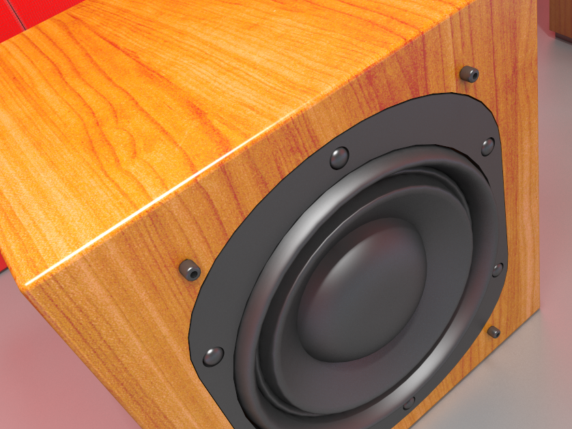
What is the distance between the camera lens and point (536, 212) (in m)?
0.52

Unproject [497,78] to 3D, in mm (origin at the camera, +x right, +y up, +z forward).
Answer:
(144, 93, 409)

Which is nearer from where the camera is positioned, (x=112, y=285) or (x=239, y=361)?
(x=112, y=285)

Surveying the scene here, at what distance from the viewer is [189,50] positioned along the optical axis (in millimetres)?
420

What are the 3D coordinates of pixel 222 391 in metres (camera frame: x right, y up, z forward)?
(-0.04, -0.11, 0.38)

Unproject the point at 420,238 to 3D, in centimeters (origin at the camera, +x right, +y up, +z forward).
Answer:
(10, -2, 46)

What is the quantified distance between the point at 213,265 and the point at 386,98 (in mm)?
141

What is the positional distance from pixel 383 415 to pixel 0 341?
0.55 meters

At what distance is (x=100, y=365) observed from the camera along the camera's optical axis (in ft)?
1.05

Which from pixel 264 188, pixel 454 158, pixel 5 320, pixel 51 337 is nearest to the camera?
pixel 264 188

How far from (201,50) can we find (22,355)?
0.54m

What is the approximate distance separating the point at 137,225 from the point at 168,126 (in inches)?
3.0

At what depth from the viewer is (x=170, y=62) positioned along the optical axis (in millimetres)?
415

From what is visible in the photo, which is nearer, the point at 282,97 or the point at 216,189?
the point at 216,189

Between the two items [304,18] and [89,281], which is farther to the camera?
[304,18]

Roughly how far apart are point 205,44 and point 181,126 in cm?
10

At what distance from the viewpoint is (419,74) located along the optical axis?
0.37 m

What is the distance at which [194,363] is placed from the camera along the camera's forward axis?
36 cm

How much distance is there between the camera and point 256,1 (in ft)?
1.49

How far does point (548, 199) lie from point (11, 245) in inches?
24.0

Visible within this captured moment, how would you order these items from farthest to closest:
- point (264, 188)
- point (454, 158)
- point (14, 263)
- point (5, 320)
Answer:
1. point (5, 320)
2. point (454, 158)
3. point (264, 188)
4. point (14, 263)

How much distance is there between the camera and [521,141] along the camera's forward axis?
459mm

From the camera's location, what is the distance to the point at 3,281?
0.91 m
